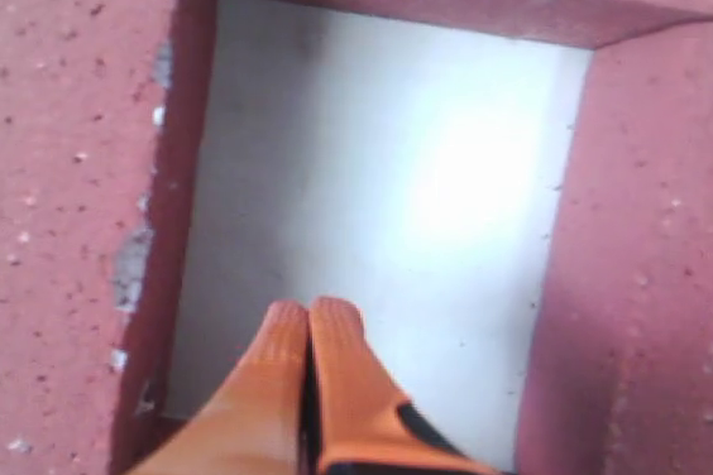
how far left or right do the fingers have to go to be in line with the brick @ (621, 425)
Right 2.4 inches
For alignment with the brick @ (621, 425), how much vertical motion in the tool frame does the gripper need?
Down 0.7 inches
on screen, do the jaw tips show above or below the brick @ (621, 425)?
Above
